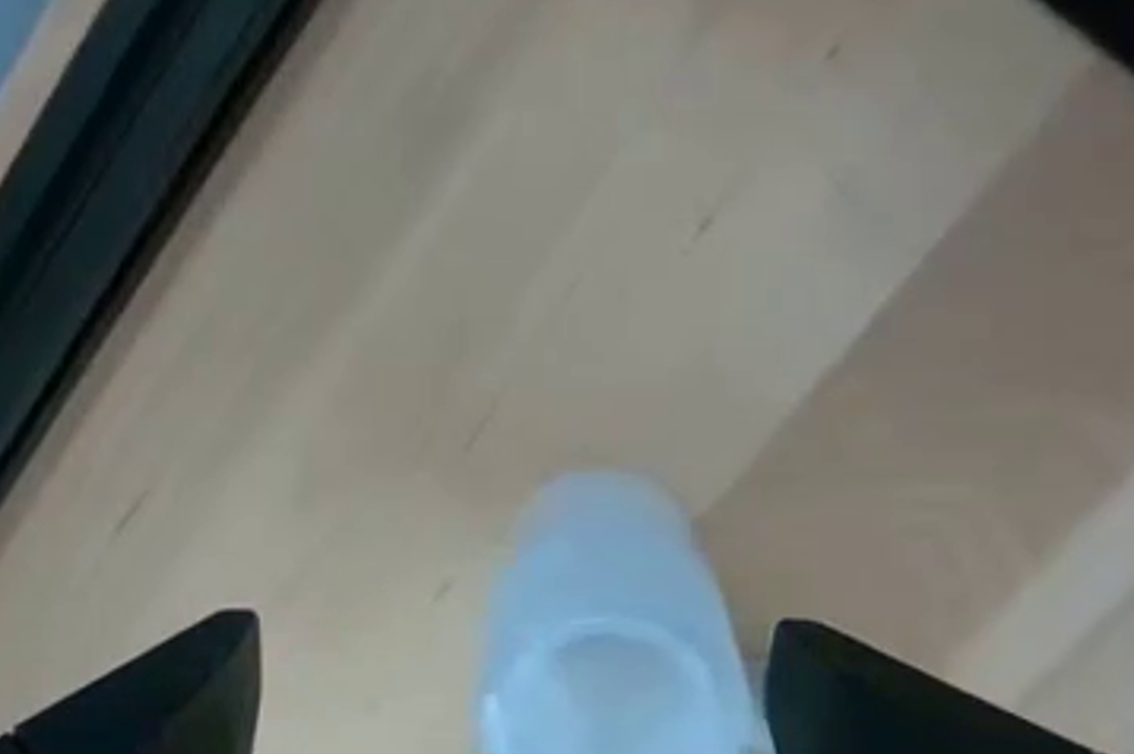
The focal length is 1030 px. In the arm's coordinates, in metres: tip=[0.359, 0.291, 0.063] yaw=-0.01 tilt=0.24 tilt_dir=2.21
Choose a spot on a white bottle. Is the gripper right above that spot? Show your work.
White bottle: at (622, 730)
Where the gripper would land: (526, 627)
Gap right in the image ≈ 0.012 m
Gap up in the image ≈ -0.011 m
Image right, in the arm's axes = (cos(yaw), sin(yaw)) = (cos(-0.01), sin(-0.01)) = (1.000, -0.010)
Image up, in the arm's axes = (-sin(yaw), cos(yaw)) = (0.010, 1.000)
Move = gap right × image right + gap up × image up = 0.012 × (1.000, -0.010) + (-0.011) × (0.010, 1.000) = (0.012, -0.011) m
Goal = tip + move = (0.359, 0.291) + (0.012, -0.011) = (0.371, 0.280) m
Length of the move = √(0.012² + (-0.011)²) = 0.016 m
Lined up (within 0.02 m)? 0.016 < 0.02, so yes
